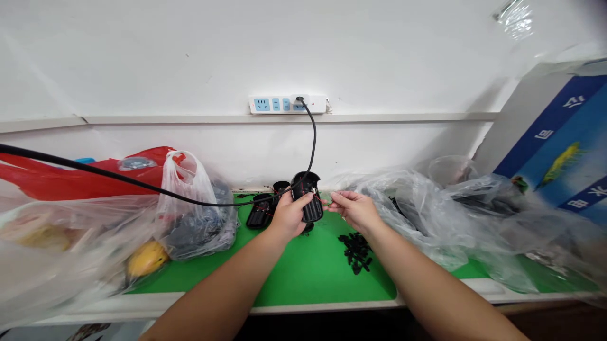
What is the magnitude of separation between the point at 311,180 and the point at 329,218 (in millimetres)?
202

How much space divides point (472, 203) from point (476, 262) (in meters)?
0.192

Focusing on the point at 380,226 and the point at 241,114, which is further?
the point at 241,114

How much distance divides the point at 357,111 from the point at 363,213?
0.334 metres

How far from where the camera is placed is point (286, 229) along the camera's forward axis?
268 mm

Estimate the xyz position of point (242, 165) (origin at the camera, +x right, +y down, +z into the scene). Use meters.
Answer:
(-0.216, -0.022, 0.501)

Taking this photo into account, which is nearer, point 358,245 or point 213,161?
point 358,245

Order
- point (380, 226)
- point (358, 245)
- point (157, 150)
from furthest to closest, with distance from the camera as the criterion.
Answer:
point (157, 150) > point (358, 245) > point (380, 226)

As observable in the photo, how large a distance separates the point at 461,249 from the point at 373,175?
302 millimetres

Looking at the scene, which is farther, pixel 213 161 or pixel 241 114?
pixel 213 161

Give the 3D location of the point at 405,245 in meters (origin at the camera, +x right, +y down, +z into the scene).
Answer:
(0.167, 0.169, 0.254)

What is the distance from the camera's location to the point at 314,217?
1.030ft

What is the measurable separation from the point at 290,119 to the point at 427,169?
48.4 centimetres

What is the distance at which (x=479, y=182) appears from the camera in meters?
0.318

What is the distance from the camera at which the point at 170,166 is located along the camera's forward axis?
0.989 ft

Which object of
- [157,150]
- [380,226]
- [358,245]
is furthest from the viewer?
[157,150]

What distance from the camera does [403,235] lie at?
29.1 centimetres

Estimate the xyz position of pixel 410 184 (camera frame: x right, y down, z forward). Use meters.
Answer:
(0.312, 0.054, 0.451)

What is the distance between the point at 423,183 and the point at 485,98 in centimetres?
34.0

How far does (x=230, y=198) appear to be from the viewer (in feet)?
1.455

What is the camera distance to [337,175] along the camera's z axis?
53.7 centimetres

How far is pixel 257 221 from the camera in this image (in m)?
0.397

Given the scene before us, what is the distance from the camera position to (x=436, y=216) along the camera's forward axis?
34.6cm
